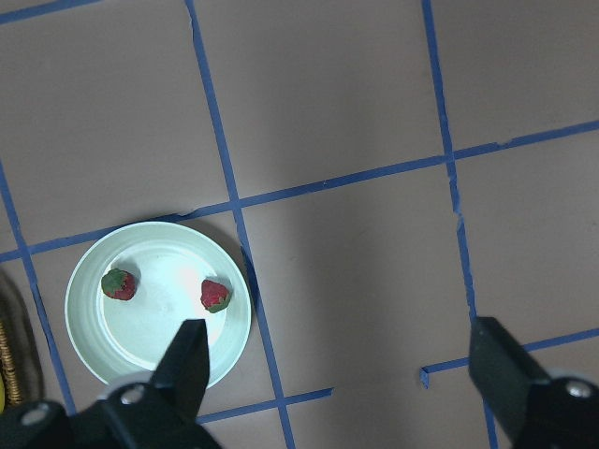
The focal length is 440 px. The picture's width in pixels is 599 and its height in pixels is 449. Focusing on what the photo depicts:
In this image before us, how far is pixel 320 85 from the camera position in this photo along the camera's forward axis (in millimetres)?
462

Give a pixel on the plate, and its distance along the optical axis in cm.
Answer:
(160,327), 49.0 cm

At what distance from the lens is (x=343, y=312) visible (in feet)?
1.633

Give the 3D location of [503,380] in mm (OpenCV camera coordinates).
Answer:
(54, 43, 121)

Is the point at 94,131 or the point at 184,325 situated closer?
the point at 184,325

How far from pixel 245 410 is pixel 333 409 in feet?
0.338

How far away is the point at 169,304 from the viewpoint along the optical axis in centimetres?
48.7

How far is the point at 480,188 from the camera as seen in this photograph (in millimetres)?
482

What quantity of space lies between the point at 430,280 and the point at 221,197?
251 millimetres

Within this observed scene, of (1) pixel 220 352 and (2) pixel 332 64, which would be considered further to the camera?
(1) pixel 220 352

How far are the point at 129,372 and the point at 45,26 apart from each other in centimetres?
37.8

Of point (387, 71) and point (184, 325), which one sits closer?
point (184, 325)

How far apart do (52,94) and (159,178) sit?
13.9 centimetres

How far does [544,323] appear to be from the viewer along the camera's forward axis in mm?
506

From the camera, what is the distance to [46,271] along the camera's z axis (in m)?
0.484

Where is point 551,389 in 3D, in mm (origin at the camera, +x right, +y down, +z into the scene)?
(58, 39, 103)

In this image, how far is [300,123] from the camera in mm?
467

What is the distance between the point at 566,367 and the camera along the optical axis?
51.5 centimetres
